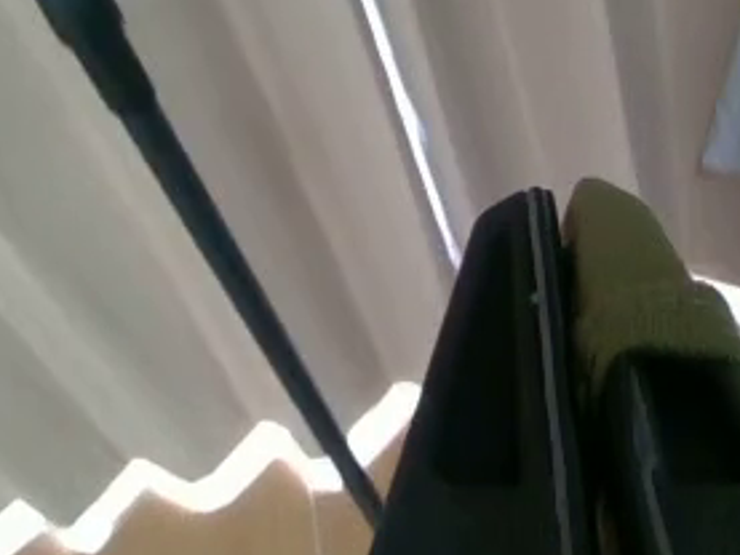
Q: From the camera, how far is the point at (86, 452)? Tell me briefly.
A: Roughly 1132mm.
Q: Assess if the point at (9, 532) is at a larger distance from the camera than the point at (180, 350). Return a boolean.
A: true
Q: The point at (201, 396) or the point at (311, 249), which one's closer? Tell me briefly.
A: The point at (311, 249), it seems.
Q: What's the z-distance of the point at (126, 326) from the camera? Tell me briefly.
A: Around 980mm.
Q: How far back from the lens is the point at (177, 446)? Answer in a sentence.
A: It's about 1140mm away.
